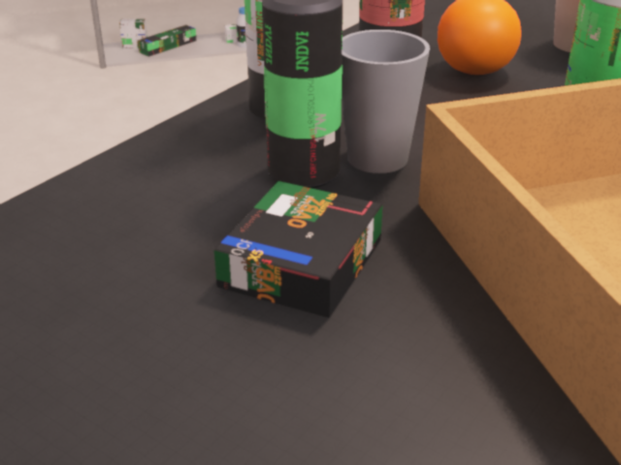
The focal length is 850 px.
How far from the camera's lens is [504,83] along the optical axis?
76.1 centimetres

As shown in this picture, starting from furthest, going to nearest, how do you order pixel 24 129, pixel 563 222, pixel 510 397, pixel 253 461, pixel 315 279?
pixel 24 129 → pixel 563 222 → pixel 315 279 → pixel 510 397 → pixel 253 461

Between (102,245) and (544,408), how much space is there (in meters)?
0.29

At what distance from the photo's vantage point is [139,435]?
412 millimetres

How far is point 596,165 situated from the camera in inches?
23.91

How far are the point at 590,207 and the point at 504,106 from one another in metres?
0.10

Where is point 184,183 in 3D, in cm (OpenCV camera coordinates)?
(-9.1, -3.5, 61.4)

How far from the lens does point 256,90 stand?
2.274 ft

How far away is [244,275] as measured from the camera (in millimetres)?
496

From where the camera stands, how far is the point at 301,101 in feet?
1.85

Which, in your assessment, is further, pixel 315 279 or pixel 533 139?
pixel 533 139

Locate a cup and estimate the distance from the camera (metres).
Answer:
(381, 96), 0.585 metres

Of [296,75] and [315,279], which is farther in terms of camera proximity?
[296,75]

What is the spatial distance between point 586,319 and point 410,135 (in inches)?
9.85

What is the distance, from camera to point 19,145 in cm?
208.3

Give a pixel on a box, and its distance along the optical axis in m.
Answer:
(299, 248), 0.495 m

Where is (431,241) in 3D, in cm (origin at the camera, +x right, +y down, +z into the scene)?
(7.8, 0.6, 55.1)

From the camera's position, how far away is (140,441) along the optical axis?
1.343 feet

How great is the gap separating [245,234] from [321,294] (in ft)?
0.20
